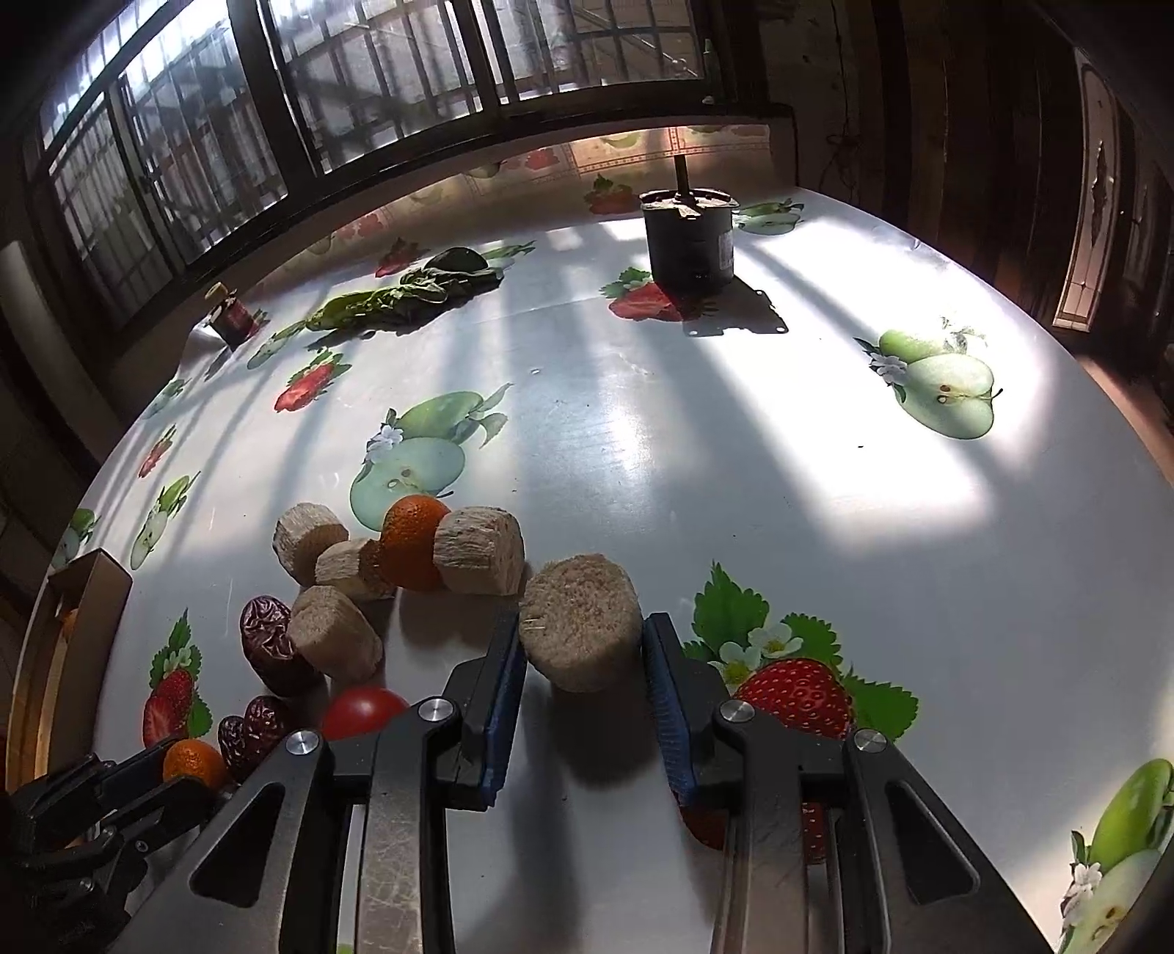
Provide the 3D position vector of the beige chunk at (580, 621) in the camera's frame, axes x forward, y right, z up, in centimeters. (10.5, 0.0, -2.7)
